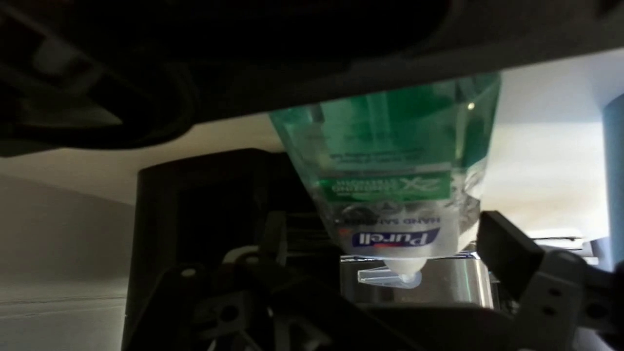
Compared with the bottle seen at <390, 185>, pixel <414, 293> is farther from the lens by 0.334m.
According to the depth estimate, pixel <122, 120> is 0.103m from the camera.
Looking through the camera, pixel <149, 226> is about 0.258m away.
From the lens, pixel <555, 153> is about 0.241m away.
